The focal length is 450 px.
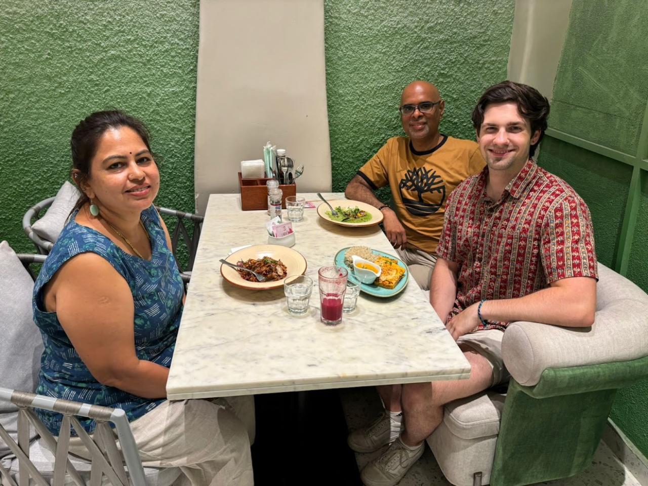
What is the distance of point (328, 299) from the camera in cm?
125

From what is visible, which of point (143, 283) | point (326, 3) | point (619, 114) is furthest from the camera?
point (326, 3)

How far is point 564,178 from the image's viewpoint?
223cm

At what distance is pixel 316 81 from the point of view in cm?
246

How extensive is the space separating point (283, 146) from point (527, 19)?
1483 mm

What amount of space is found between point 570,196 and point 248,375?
1150 millimetres

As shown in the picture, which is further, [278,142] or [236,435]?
[278,142]

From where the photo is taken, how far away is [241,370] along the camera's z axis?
1.09 meters

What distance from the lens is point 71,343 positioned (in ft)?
4.01

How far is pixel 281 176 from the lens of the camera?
2.28 m

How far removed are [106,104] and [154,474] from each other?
6.42ft

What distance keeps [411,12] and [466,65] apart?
1.43 feet

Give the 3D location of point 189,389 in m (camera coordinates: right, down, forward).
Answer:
(-0.31, 0.34, 1.04)

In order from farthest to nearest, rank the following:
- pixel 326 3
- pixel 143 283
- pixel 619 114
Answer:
pixel 326 3
pixel 619 114
pixel 143 283

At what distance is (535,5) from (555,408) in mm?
2066

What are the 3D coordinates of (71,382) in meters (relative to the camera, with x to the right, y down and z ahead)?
(-0.70, 0.39, 1.26)

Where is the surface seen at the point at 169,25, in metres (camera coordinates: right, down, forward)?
(-0.79, -1.12, 2.33)

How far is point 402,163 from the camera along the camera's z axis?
93.2 inches

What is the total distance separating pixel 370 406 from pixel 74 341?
1362 mm

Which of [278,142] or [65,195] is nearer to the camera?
[65,195]

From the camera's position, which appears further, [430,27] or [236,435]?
[430,27]

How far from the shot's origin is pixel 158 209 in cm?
219

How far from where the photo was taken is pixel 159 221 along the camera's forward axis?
157 cm
